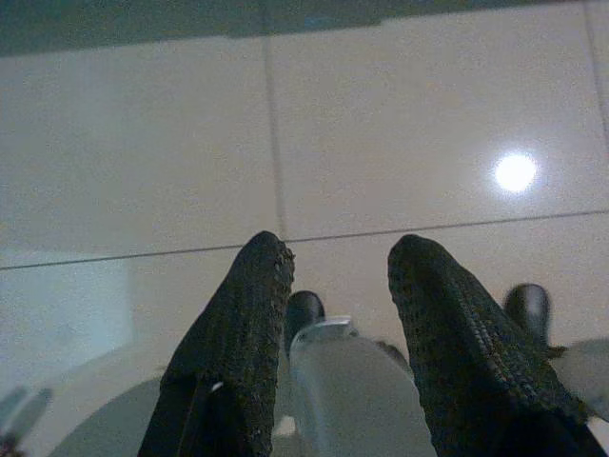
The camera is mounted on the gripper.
Query: Find the distance between pixel (260,281) and the camera. Report lengths in centimetres.
Result: 7.6cm
Query: What's the depth to pixel (539,257), in centimetres?
Result: 65.6cm
Query: the depth at pixel (126,261), in centimetres?
Result: 65.0cm
Query: Estimate depth: pixel (245,51). Report lengths in centimetres.
Result: 69.2cm
Query: Has pixel (470,383) got more than 2.9cm of space between it and the camera?
Result: yep
Query: For this image, determine the depth of pixel (84,272). Report lengths in centimetres.
Result: 65.2cm
Query: If you stretched a string from pixel (126,261) straight to pixel (539,257), how long would it be, in centimetres?
Result: 70.6cm
Query: From this vantage point, how far off is pixel (276,124), in centimetres?
Result: 67.4cm
